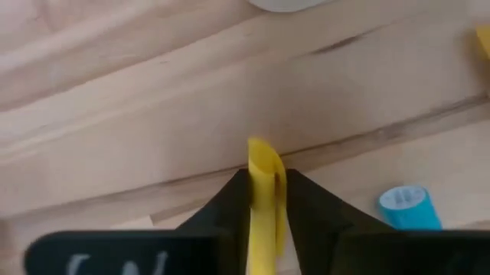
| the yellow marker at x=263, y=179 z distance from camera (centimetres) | 10 |
